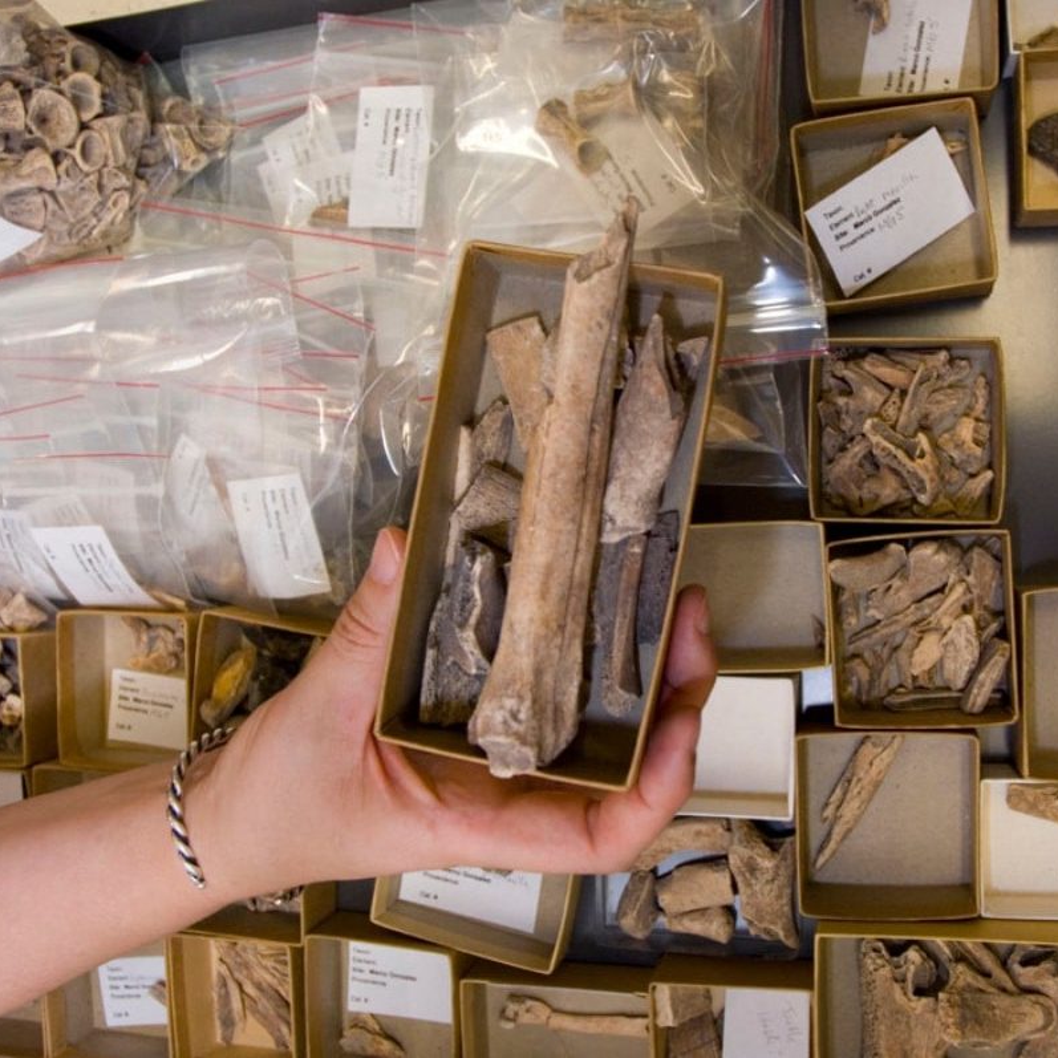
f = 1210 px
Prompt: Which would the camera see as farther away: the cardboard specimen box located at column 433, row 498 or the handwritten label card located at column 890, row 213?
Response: handwritten label card

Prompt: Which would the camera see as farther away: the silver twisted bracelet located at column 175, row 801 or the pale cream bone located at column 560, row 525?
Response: silver twisted bracelet

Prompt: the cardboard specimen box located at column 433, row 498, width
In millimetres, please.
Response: 85

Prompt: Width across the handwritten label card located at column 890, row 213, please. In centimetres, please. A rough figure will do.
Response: 4

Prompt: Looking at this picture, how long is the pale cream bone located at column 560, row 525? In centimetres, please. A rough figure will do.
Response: 17

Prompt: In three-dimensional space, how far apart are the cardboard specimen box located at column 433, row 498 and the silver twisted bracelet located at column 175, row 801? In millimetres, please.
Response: 172

